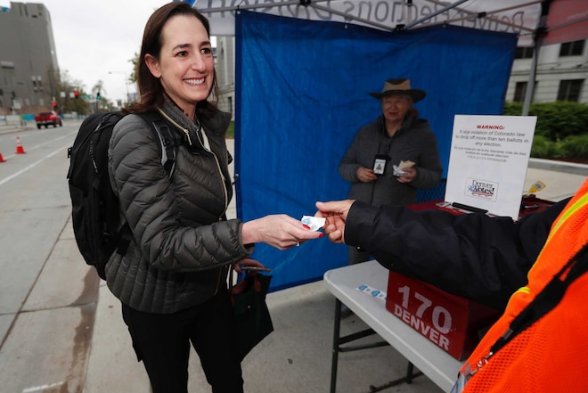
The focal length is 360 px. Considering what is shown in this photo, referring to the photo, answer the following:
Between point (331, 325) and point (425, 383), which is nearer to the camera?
point (425, 383)

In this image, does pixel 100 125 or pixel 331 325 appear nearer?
pixel 100 125

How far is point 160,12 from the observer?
1504 mm

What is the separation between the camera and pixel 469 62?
4.33 metres

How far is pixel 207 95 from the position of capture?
5.24 feet

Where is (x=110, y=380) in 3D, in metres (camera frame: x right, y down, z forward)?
(-1.39, 1.38, 2.52)

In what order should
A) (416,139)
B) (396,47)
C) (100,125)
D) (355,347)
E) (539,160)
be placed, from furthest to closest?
1. (539,160)
2. (396,47)
3. (416,139)
4. (355,347)
5. (100,125)

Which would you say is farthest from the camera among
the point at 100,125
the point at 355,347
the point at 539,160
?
the point at 539,160

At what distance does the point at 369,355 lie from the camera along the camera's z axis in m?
2.91

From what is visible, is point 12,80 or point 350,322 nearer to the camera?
point 350,322

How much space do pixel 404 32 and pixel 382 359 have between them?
10.2 ft

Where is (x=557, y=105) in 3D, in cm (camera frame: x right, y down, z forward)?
(1099, -376, 1605)

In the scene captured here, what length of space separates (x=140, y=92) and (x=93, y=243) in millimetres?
696

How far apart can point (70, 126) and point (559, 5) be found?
5088cm

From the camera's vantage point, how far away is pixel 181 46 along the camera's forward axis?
150 centimetres

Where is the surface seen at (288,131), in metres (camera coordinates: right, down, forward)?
(-0.06, -0.60, 3.34)

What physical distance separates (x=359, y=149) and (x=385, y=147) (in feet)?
0.82

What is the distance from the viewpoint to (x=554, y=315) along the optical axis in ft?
1.99

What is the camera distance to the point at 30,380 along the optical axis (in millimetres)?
2471

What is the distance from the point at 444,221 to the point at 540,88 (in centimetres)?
2885

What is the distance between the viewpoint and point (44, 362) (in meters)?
2.67

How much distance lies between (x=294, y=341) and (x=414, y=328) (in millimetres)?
1688

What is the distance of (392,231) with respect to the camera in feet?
4.28
